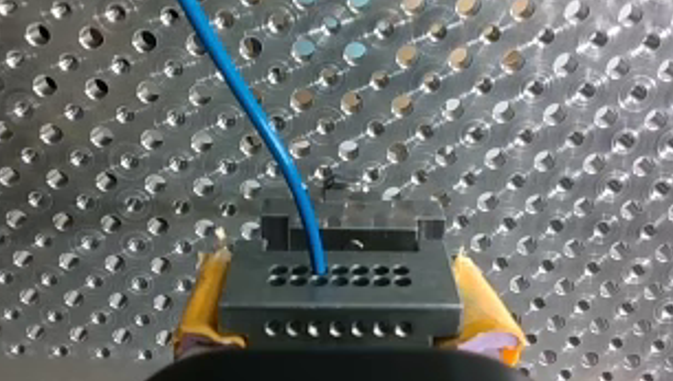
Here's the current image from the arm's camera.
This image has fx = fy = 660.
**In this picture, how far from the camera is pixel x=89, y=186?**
Approximately 27.9 cm.

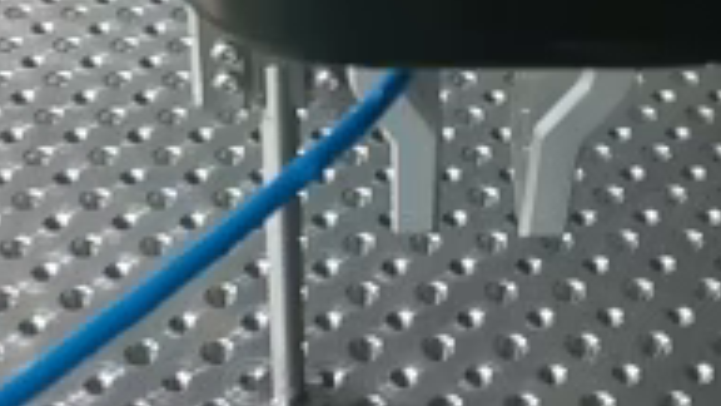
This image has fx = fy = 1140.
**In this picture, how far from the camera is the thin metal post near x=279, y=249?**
Approximately 25.1 cm.

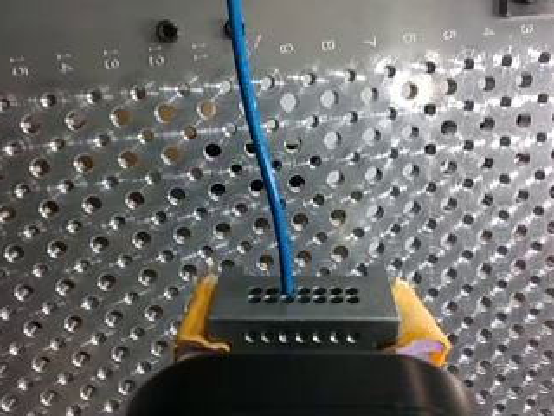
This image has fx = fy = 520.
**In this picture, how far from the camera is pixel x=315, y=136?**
Approximately 25.9 cm.

